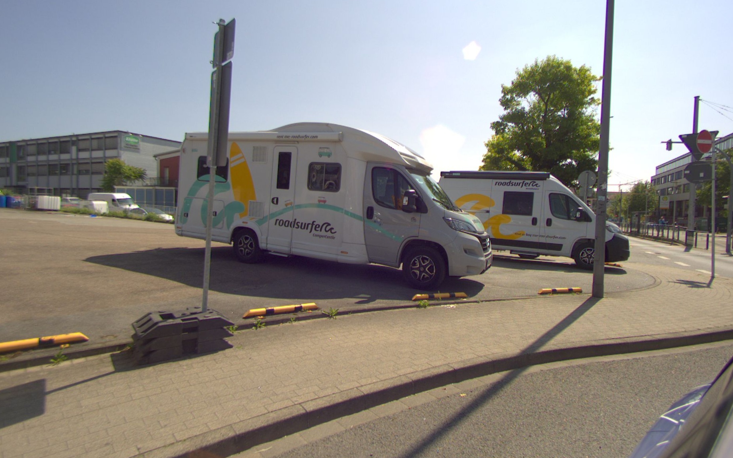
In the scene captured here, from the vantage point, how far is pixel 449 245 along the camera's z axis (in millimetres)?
6501

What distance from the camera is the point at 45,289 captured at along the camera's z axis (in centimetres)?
515

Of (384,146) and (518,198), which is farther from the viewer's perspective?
(518,198)

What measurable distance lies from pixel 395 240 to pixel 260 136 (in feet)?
11.0

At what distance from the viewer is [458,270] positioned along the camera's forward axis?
21.4 ft

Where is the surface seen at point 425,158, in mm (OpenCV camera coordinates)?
(1195, -1367, 7957)

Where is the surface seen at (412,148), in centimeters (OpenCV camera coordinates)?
(99, -166, 847)

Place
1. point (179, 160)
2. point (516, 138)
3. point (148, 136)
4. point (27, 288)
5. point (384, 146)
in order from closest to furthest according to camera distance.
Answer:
point (27, 288), point (384, 146), point (179, 160), point (516, 138), point (148, 136)

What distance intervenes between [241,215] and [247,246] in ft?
2.11

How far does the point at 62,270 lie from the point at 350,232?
477cm

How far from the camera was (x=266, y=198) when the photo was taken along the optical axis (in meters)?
7.91

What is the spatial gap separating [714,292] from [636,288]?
1.51 meters

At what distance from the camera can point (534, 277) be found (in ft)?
27.6

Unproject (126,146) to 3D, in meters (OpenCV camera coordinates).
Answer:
(-34.12, -11.30, 54.99)

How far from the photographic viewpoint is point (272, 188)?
25.7 feet

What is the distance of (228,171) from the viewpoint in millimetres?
8258

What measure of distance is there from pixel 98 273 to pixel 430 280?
544 centimetres

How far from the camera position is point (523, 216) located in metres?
11.5

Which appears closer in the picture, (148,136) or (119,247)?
(119,247)

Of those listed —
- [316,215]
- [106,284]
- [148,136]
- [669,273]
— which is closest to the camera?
[106,284]

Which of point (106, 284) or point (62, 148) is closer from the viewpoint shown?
point (106, 284)

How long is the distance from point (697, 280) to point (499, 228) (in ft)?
15.1

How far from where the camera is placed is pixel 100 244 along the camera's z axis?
30.2 feet
